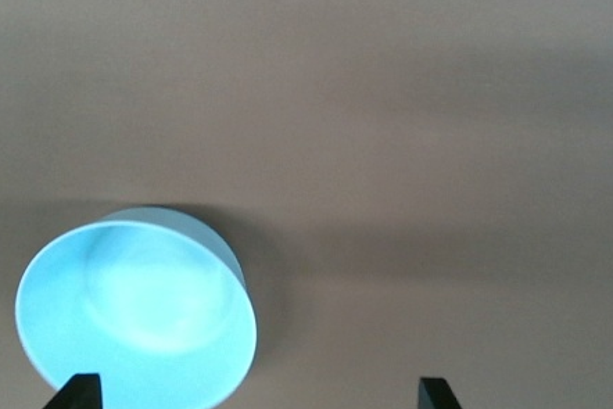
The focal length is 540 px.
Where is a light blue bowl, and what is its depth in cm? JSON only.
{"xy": [135, 298], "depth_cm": 30.9}
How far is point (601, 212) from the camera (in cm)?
28.7
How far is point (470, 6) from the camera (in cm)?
25.0
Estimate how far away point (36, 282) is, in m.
0.27
